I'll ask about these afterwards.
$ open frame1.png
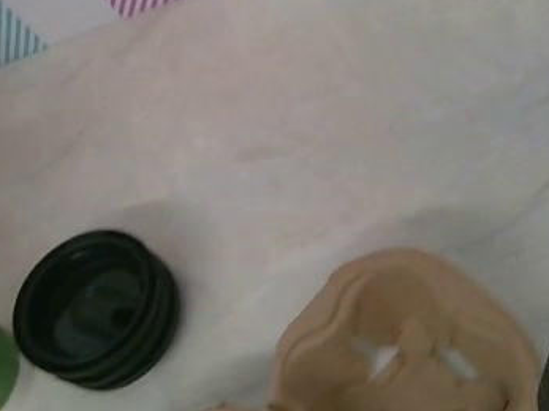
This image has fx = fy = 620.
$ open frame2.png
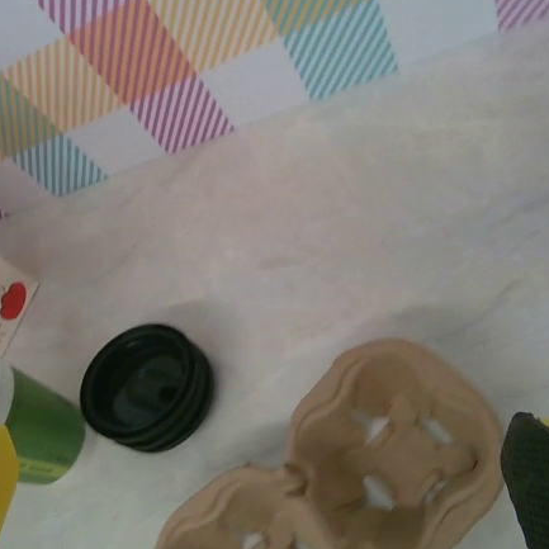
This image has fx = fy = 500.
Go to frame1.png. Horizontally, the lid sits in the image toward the left.
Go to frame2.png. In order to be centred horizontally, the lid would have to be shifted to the right.
